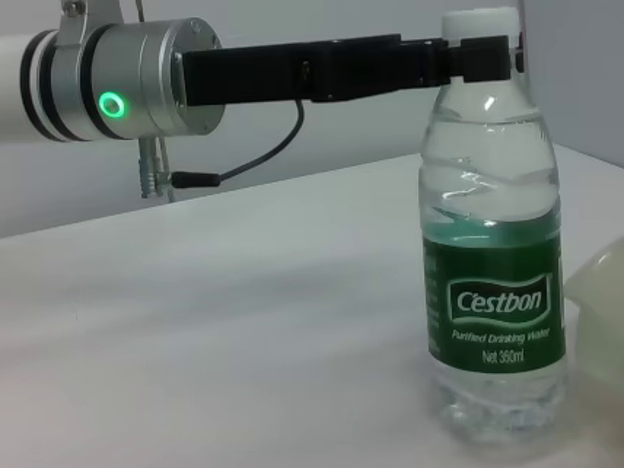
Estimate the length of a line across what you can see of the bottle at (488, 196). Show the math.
Physical size ≈ 17.5 cm
Opposite edges: (477, 10), (504, 441)
Size in pixels = √((504 - 477)² + (441 - 10)²) = 432 px
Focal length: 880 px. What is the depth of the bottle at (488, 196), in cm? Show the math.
Distance from the camera = focal length · physical size / size in pixels = 880 · 17.5 / 432 = 35.6 cm
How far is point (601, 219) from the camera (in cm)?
58.0
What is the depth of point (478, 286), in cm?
34.7
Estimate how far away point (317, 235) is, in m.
0.608
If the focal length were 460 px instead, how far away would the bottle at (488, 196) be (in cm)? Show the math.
Distance from the camera = focal length · physical size / size in pixels = 460 · 17.5 / 432 = 18.6 cm
